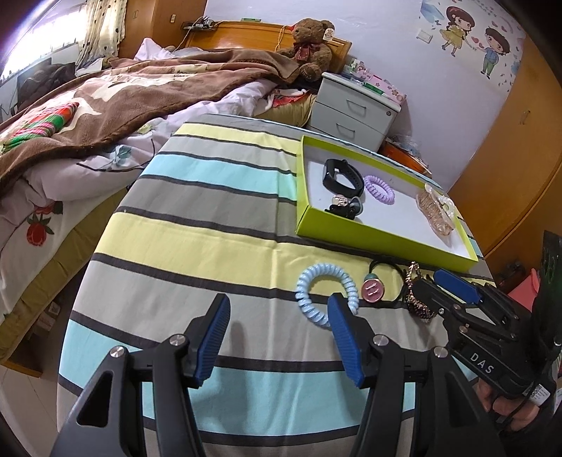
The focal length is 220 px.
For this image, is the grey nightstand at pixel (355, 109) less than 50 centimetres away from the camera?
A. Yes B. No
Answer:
B
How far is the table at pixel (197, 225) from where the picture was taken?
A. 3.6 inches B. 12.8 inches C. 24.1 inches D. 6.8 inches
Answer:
D
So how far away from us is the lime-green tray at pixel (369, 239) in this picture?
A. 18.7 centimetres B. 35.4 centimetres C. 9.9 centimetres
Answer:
A
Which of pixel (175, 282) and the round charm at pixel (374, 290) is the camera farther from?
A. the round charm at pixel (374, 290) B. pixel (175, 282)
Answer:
A
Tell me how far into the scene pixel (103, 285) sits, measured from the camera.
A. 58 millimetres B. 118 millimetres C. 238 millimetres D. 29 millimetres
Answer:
B
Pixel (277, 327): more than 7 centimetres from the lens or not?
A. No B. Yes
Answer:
B
